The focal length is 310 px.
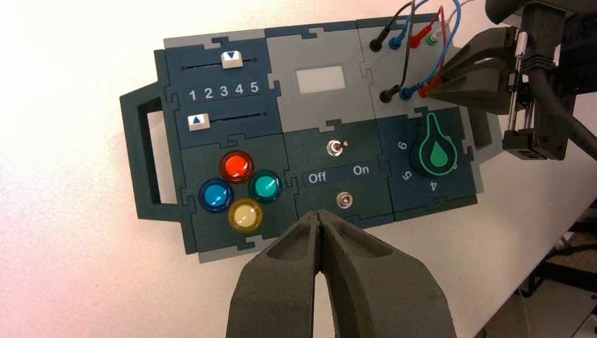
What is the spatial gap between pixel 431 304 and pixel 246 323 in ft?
0.140

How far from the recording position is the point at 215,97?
29.6 centimetres

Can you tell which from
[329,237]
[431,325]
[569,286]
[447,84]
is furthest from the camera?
[569,286]

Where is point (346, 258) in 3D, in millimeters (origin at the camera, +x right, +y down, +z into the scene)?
(14, 26, 89)

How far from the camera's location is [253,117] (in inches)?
11.85

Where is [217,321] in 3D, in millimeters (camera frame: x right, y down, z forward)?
(-97, 180, 363)

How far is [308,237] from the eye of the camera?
0.105 meters

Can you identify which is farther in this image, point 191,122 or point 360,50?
point 360,50

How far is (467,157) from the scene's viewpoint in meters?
0.333

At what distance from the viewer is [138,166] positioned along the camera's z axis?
0.283 m

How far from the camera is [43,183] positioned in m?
0.344

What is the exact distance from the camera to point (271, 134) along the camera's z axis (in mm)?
303

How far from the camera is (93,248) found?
1.141 ft

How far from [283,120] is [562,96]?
0.225m

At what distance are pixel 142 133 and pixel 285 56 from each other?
159mm

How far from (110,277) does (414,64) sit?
41.8 cm

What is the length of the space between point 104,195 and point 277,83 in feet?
0.789

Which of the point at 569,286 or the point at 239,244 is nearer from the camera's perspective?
the point at 239,244

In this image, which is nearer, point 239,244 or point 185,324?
point 239,244

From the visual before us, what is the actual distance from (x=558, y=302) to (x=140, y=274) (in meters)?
0.721

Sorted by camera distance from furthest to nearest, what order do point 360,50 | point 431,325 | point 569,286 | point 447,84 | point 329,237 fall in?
point 569,286 > point 360,50 > point 447,84 > point 329,237 > point 431,325

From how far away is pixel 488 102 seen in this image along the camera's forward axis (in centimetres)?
26.3

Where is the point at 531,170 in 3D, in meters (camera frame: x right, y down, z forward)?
(0.345, -0.002, 0.445)
